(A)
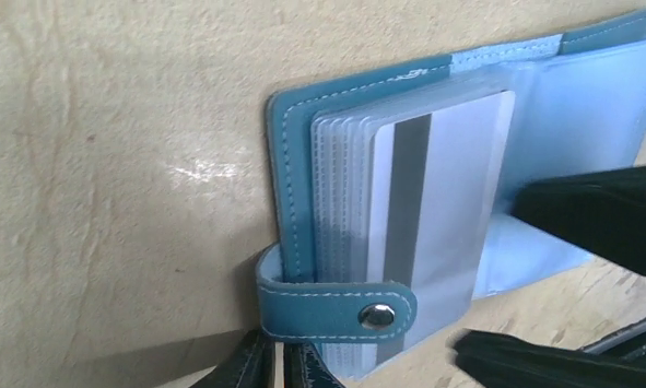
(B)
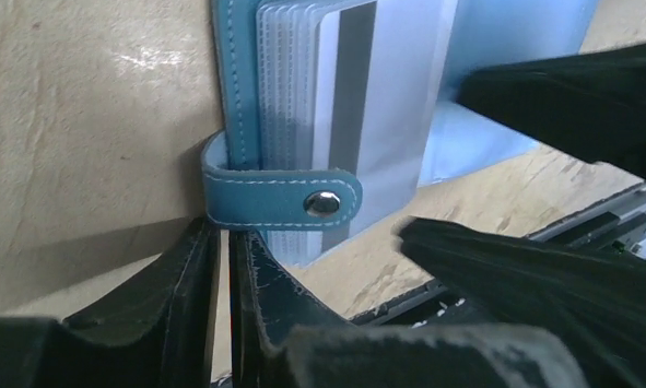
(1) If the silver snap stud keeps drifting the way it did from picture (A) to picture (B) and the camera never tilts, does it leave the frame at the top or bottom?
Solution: top
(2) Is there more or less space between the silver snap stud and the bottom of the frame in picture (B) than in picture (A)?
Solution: more
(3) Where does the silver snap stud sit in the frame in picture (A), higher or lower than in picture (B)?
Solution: lower
